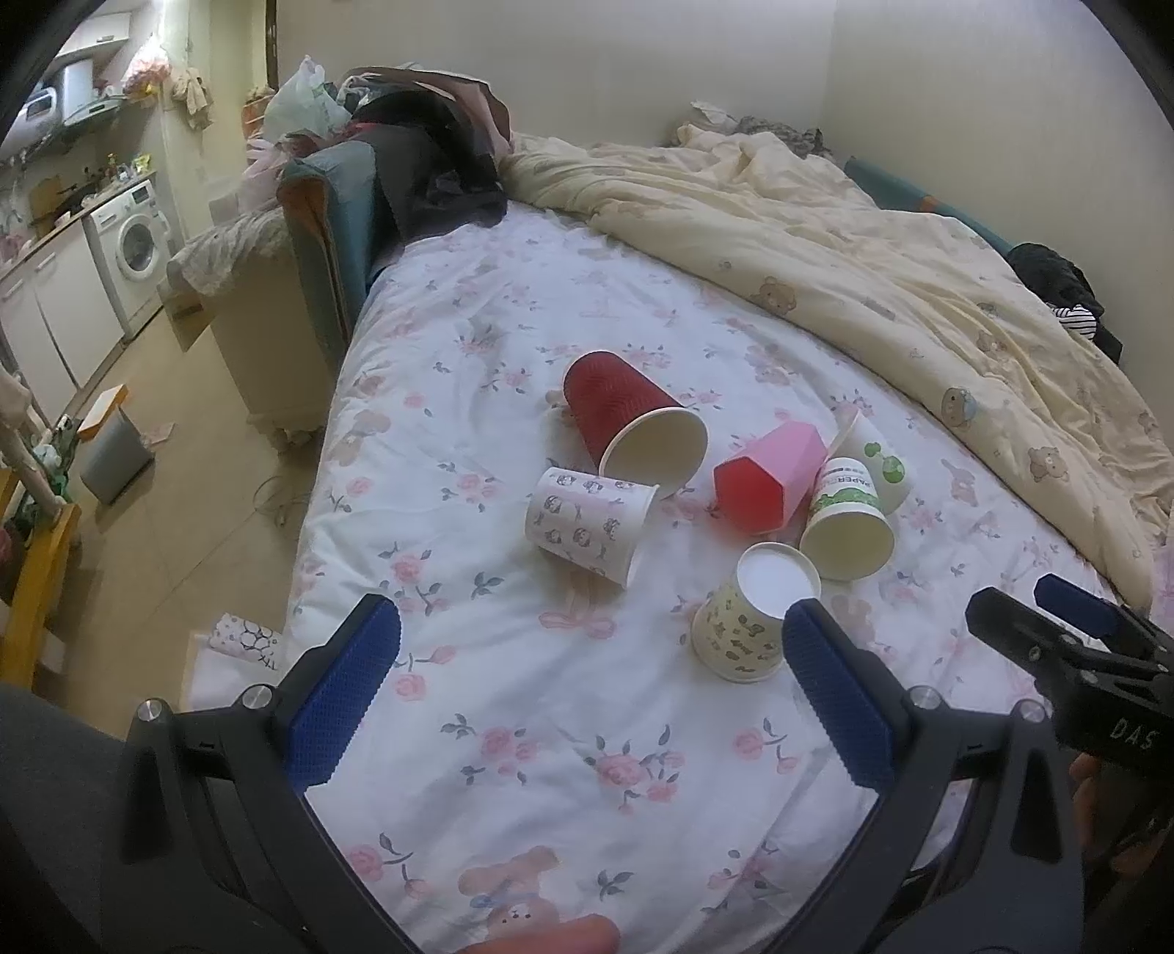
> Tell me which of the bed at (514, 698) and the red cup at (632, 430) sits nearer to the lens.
the bed
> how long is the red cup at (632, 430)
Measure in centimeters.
about 13.1 centimetres
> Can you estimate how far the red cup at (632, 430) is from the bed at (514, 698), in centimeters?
about 18.1 centimetres
